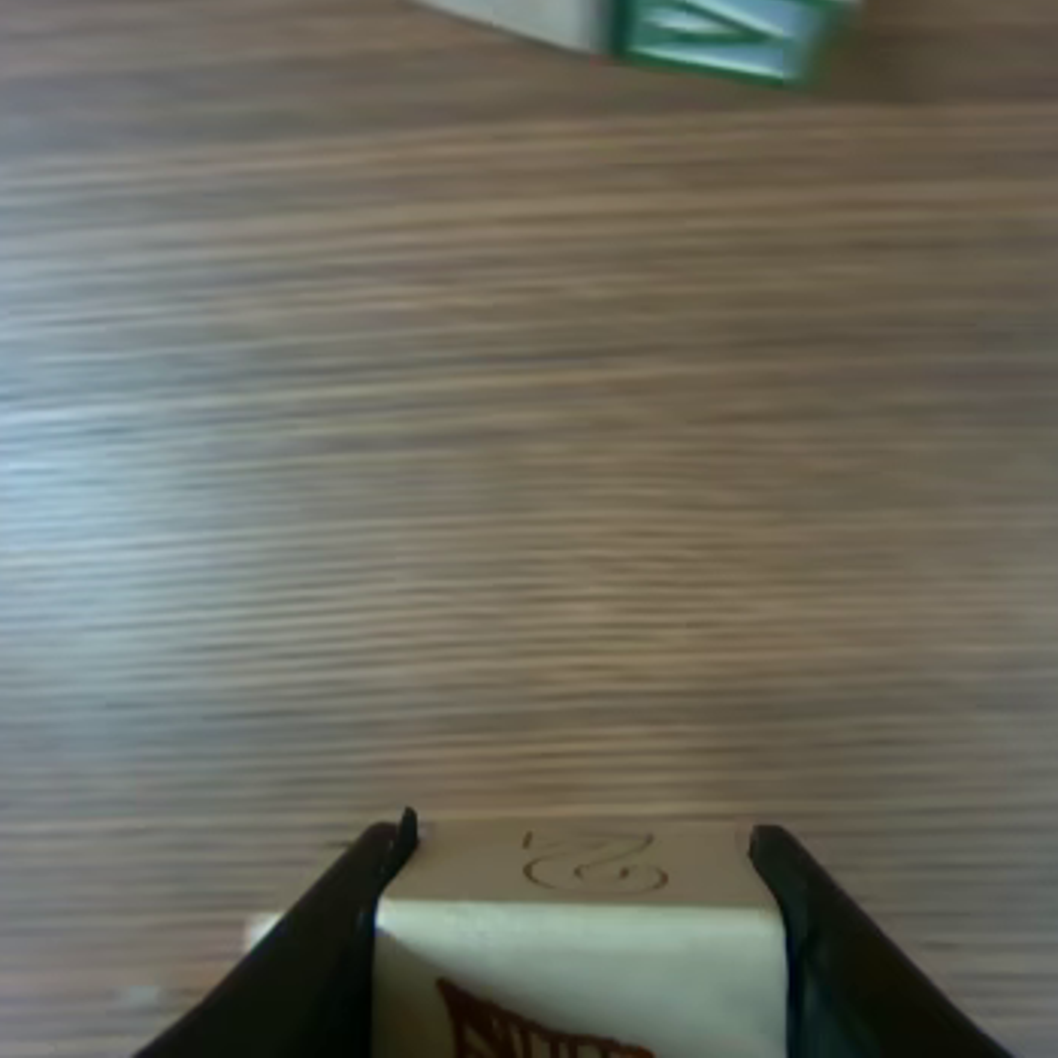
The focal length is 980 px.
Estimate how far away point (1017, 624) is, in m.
0.164
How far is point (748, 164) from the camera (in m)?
0.165
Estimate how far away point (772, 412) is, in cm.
16.5
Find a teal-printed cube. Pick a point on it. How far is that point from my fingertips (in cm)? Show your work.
Where the fingertips would meet: pixel (578, 872), depth ≈ 9.5 cm
Teal-printed cube: pixel (742, 25), depth ≈ 14.7 cm
Ahead = object depth - fingertip depth = 14.7 - 9.5 = 5.2 cm
Right of the fingertips ≈ 2.5 cm
Down from the fingertips ≈ -10.8 cm
Straight-line distance = sqrt(ahead^2 + right^2 + down^2) = sqrt(5.2^2 + 2.5^2 + (-10.8)^2) = 12.2 cm
